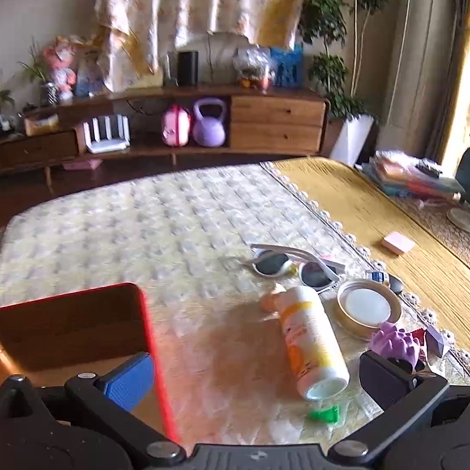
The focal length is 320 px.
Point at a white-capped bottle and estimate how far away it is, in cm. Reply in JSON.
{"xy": [316, 360], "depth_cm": 25.0}
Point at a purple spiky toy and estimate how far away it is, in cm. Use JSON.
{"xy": [390, 341], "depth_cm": 27.0}
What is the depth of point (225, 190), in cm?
54.8
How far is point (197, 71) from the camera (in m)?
1.516
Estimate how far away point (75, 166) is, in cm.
166.0
